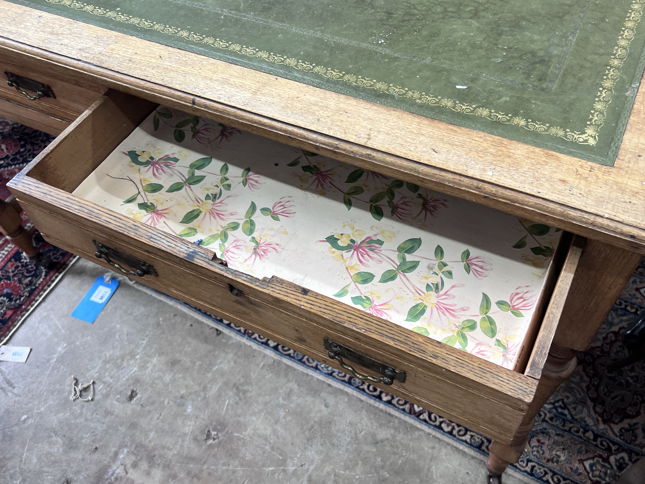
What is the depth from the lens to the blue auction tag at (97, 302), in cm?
122.9
